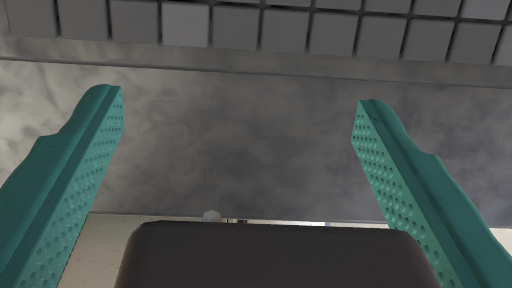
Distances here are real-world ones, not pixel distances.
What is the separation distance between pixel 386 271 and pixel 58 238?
0.079 meters

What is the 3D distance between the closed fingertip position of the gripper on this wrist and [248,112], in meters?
0.430

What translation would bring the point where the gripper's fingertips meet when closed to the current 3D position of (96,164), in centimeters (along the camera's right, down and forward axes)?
(-3.8, 1.6, -3.8)

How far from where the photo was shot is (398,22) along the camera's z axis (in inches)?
20.39

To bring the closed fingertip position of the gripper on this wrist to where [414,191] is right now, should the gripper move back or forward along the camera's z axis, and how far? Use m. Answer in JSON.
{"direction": "back", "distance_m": 0.050}

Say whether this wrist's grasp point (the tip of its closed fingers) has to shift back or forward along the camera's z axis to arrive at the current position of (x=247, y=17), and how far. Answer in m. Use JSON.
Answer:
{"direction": "forward", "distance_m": 0.341}

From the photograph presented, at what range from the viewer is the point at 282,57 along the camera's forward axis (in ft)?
1.773

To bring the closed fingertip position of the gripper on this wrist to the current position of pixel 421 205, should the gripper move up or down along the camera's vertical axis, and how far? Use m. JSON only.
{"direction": "down", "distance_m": 0.025}

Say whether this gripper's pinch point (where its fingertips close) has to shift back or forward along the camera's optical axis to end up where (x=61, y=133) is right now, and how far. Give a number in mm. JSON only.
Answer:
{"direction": "back", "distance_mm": 40}

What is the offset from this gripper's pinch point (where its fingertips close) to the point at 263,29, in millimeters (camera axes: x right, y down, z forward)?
(13, -113, 348)

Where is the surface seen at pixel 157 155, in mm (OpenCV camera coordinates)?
(-128, 15, 622)

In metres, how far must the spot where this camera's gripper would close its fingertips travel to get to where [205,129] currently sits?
0.442

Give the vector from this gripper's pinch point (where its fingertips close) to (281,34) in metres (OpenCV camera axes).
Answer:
(0.033, -0.108, 0.351)

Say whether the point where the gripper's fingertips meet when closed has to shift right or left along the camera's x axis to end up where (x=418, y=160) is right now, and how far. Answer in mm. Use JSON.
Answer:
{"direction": "right", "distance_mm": 50}

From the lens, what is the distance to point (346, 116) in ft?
1.985

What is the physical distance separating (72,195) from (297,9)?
437 mm

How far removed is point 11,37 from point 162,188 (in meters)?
0.259

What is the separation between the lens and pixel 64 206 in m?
0.106

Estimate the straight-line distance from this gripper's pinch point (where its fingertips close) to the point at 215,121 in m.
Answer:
0.436

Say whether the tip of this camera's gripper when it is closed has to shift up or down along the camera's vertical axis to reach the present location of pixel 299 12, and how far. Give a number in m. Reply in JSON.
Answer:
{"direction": "up", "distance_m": 0.129}
